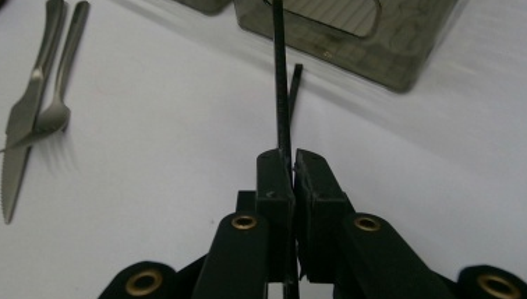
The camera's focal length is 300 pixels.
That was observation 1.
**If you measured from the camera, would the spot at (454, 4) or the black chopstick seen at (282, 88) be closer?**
The black chopstick seen at (282, 88).

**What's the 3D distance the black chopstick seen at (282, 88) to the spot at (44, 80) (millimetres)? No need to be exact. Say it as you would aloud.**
Two hundred fifteen millimetres.

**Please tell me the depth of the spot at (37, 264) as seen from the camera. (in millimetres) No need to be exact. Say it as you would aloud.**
One hundred sixty-three millimetres.

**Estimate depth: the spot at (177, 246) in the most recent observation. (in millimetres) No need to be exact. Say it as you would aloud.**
One hundred sixty-two millimetres.

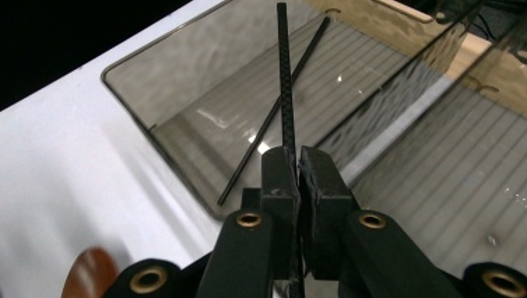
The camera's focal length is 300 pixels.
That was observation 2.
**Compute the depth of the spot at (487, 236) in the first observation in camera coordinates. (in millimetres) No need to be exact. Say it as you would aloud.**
One hundred fifty-one millimetres.

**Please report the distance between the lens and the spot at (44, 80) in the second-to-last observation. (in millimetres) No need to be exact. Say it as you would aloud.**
Two hundred thirty-seven millimetres.

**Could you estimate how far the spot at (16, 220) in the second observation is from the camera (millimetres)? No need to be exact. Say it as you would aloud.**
Two hundred fifty-four millimetres.

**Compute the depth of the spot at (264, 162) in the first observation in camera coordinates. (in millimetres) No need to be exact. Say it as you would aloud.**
Ninety-two millimetres.

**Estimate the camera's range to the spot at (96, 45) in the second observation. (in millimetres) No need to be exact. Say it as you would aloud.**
Three hundred seventy-five millimetres.

